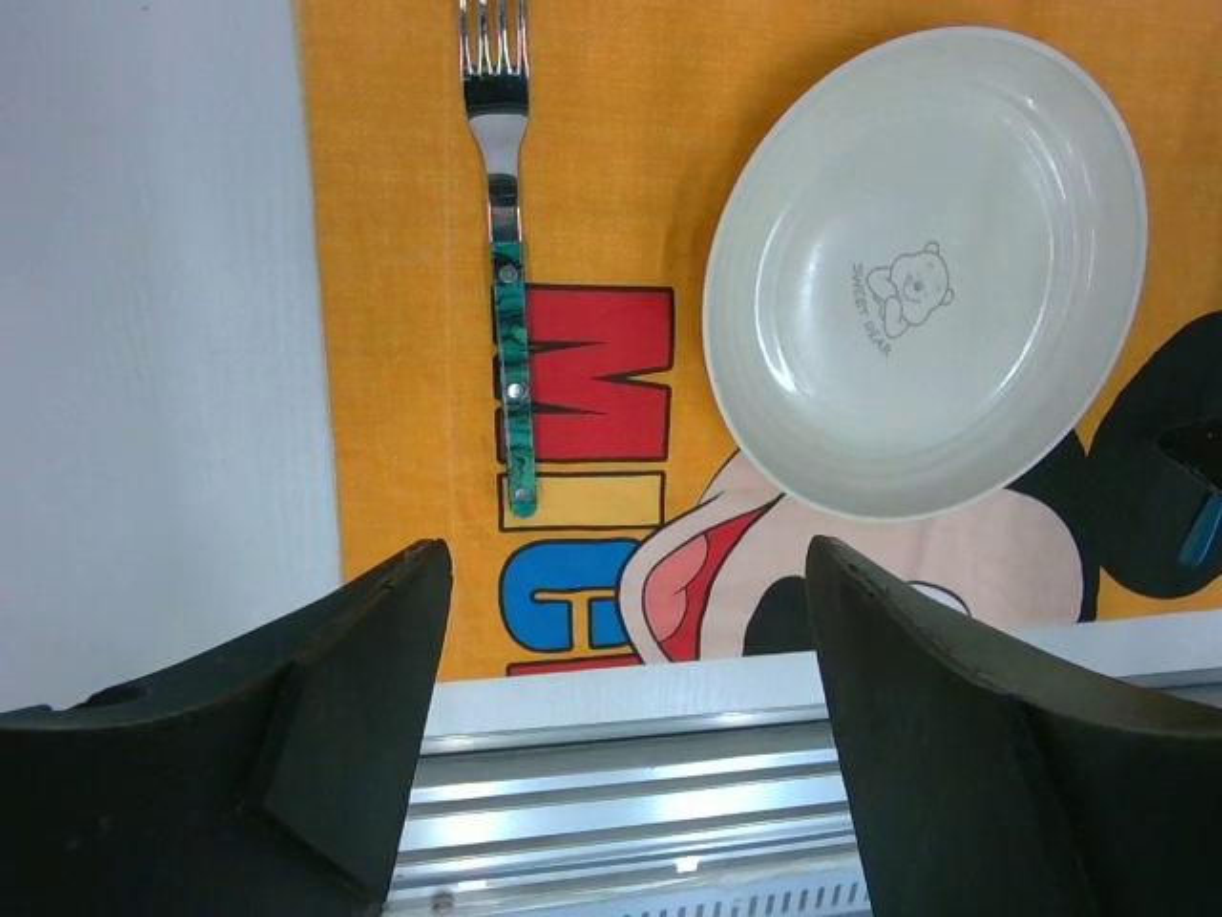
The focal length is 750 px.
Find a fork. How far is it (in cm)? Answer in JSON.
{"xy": [493, 85], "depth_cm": 26.6}
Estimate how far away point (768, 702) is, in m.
0.39
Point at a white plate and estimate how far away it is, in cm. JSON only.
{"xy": [927, 262], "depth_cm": 32.1}
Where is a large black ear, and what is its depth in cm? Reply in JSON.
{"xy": [1148, 501], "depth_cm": 39.5}
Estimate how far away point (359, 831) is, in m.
0.10
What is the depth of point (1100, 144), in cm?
30.0
